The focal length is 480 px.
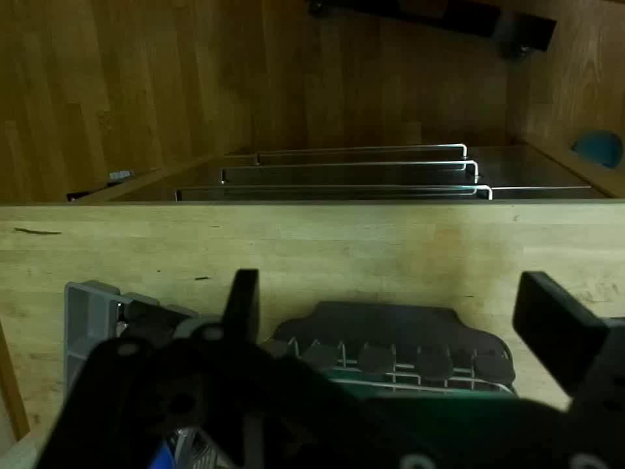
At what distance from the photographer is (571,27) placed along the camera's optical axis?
1292 mm

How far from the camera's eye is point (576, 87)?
1.327 m

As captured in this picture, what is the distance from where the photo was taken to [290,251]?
62.6 cm

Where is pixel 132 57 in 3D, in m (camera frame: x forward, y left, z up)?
(1.583, 0.604, 0.593)

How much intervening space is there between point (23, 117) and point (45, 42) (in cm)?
29.7

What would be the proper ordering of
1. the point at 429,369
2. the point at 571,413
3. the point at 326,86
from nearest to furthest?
1. the point at 571,413
2. the point at 429,369
3. the point at 326,86

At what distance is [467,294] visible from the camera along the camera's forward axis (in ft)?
1.934

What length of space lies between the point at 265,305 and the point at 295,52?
1039mm

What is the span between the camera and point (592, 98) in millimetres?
1325

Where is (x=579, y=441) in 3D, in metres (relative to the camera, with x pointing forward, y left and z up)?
(0.075, -0.041, -0.032)

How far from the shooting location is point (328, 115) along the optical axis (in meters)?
1.496

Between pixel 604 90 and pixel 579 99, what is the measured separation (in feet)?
0.198

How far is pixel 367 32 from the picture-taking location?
1405mm

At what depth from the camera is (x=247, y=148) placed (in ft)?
5.206

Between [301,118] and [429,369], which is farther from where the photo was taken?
[301,118]

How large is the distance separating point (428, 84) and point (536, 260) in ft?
3.195

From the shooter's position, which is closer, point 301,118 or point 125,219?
point 125,219

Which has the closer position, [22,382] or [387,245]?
[387,245]

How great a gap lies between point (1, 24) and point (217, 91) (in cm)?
84.0

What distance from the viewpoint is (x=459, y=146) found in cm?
138.9

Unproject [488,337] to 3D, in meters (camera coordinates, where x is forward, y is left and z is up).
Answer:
(0.564, -0.204, -0.120)

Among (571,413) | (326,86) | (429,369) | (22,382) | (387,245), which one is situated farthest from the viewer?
(326,86)

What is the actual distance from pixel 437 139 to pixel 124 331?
1115mm
